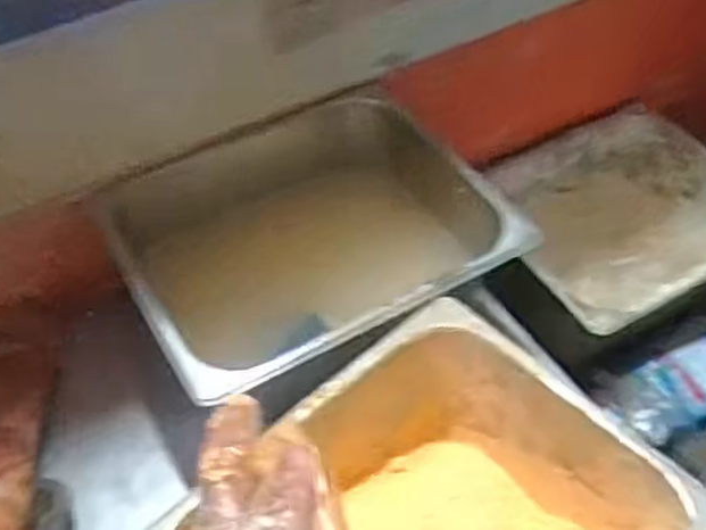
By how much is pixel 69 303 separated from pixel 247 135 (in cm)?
23.8

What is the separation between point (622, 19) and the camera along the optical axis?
39.99 inches

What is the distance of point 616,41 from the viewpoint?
1.03 metres

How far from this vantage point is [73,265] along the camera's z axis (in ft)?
2.63

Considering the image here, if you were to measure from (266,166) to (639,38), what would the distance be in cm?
54.0

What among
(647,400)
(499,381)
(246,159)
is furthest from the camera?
(647,400)

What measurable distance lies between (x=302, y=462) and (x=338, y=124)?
0.49 m

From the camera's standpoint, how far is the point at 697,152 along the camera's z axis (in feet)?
3.56

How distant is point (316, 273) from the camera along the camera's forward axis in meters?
0.84

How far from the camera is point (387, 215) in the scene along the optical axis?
839 mm

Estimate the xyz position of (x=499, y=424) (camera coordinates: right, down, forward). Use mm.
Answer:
(121, 132, 688)

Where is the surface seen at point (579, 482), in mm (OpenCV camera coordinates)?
(176, 170, 652)

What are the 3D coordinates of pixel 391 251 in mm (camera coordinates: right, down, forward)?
(39, -13, 846)

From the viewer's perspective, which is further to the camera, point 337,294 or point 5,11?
point 337,294

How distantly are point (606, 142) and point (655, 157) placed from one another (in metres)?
0.07

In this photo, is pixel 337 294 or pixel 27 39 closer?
pixel 27 39

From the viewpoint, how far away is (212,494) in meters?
0.40

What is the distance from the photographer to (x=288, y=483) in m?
0.37

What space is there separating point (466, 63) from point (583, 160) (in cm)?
28.2

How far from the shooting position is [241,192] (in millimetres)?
802

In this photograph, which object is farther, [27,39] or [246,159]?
[246,159]

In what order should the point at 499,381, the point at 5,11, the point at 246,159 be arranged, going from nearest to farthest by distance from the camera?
1. the point at 5,11
2. the point at 499,381
3. the point at 246,159

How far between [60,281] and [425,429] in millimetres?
378
